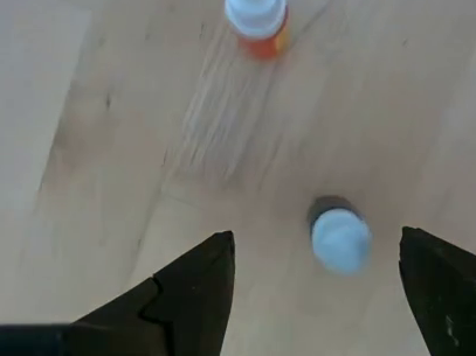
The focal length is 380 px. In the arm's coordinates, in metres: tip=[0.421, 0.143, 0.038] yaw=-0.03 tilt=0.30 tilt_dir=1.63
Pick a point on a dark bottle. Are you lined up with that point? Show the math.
Dark bottle: at (340, 239)
Where the gripper would land: (313, 235)
Error right in the image ≈ 0.007 m
Error up in the image ≈ -0.001 m
Image right, in the arm's axes = (cos(yaw), sin(yaw)) = (cos(-0.03), sin(-0.03)) = (1.000, -0.030)
Image up, in the arm's axes = (-sin(yaw), cos(yaw)) = (0.030, 1.000)
Move = error right × image right + error up × image up = 0.007 × (1.000, -0.030) + (-0.001) × (0.030, 1.000) = (0.007, -0.001) m
Target = tip + move = (0.421, 0.143) + (0.007, -0.001) = (0.428, 0.142) m
Distance to move = √(0.007² + (-0.001)²) = 0.007 m
Lined up (within 0.02 m)? 0.007 < 0.02, so yes
